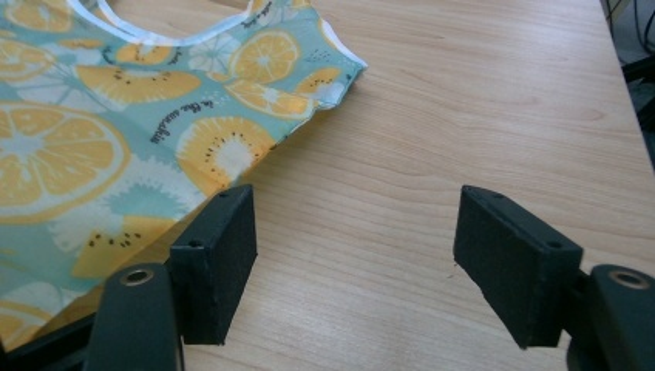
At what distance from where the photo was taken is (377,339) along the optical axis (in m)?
0.142

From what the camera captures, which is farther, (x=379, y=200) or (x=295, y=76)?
(x=295, y=76)

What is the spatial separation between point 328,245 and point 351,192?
1.36 inches

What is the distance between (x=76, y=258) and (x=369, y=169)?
148mm

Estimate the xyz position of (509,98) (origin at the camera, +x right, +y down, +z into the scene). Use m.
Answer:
(0.129, -0.061, 0.236)

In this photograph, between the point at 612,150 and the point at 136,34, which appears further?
the point at 136,34

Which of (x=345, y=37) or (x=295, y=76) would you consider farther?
(x=345, y=37)

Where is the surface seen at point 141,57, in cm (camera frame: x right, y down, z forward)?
(-14.2, -9.8, 25.6)

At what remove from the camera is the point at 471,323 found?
14.6 cm

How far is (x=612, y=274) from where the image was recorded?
0.202 feet

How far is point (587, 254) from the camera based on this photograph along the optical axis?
166 millimetres

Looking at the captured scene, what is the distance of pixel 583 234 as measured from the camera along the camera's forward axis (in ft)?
0.565

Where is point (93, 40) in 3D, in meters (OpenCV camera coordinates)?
(-0.186, -0.115, 0.266)

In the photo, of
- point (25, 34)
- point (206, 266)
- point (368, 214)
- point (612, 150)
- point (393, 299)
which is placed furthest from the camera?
point (25, 34)

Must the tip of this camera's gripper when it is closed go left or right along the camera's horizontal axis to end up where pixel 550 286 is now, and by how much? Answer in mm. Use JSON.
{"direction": "right", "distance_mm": 35}

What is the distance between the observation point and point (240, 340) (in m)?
0.141

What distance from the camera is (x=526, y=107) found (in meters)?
0.230

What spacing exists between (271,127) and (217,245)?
0.122 m

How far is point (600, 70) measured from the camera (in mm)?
256

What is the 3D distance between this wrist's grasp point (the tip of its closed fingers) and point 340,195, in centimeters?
7.4

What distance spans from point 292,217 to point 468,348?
0.100 meters

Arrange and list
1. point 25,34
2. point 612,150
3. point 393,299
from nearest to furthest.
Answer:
point 393,299, point 612,150, point 25,34

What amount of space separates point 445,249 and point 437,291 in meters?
0.022

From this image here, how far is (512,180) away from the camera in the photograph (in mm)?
193

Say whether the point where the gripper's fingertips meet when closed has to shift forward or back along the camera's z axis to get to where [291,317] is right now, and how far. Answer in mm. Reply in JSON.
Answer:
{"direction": "forward", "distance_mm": 35}

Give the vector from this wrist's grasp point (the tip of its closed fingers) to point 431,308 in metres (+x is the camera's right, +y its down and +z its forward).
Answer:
(0.038, 0.049, 0.037)

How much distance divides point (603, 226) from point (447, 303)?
0.326 feet
